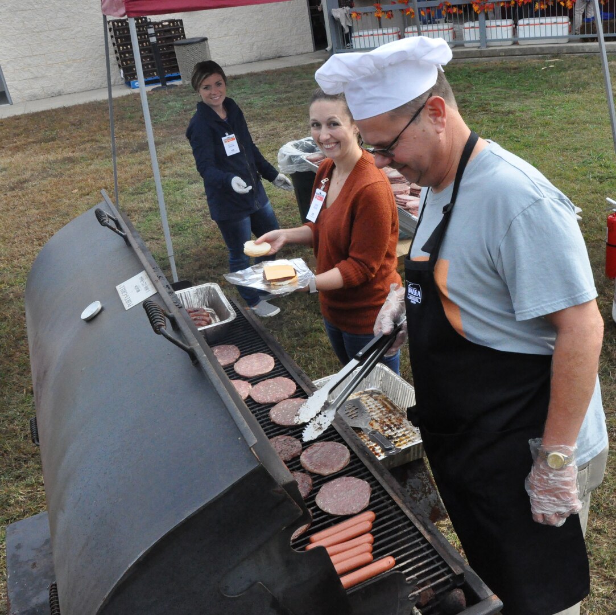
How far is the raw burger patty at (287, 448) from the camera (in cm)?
243.4
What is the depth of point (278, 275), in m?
2.971
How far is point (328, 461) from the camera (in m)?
2.312
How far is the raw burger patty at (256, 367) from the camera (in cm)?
290.8
